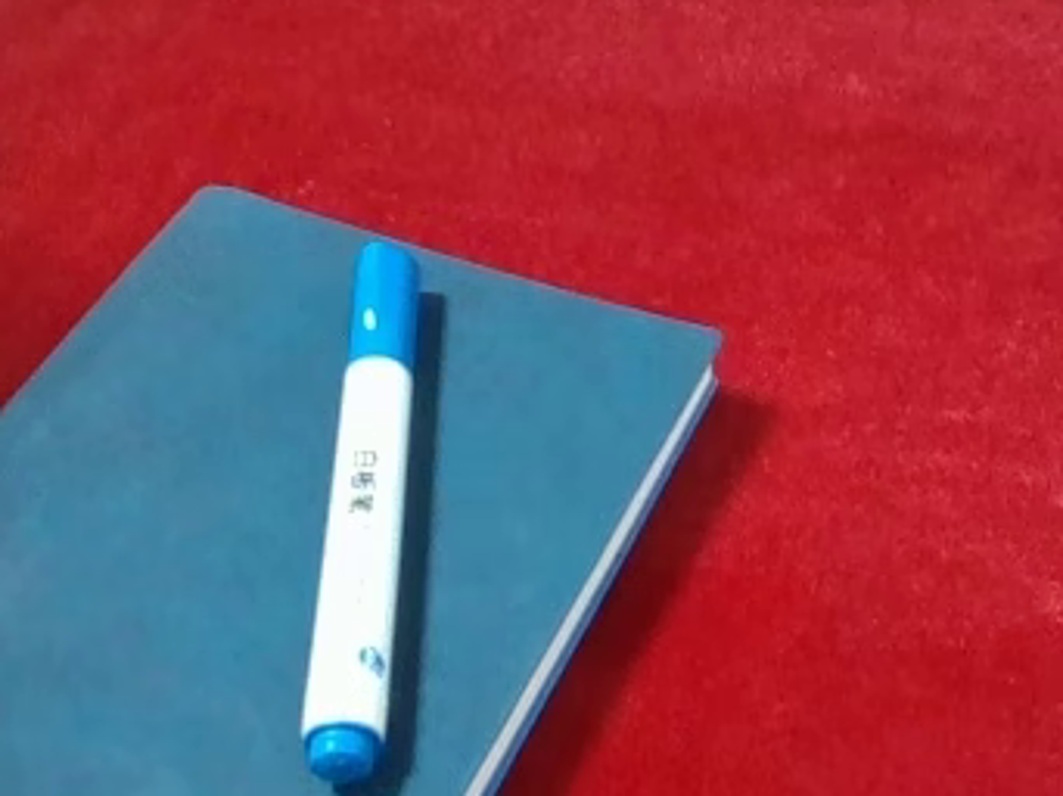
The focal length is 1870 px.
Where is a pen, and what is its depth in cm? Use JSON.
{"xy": [343, 716], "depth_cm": 37.6}
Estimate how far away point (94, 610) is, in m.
0.42
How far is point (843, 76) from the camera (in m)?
0.55
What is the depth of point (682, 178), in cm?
52.5
